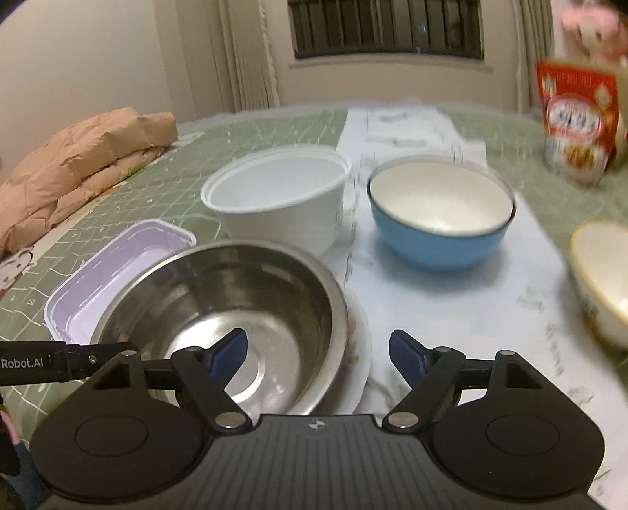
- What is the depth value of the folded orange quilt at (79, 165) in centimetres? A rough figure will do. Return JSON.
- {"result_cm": 55}
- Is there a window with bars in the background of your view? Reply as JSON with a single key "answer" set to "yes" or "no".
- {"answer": "yes"}
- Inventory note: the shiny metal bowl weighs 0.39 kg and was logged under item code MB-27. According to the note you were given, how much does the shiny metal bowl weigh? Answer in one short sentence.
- The shiny metal bowl weighs 0.39 kg.
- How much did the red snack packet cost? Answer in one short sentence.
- I can't tell the packet's price from this photo.
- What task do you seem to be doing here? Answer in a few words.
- Handling or sorting bowls
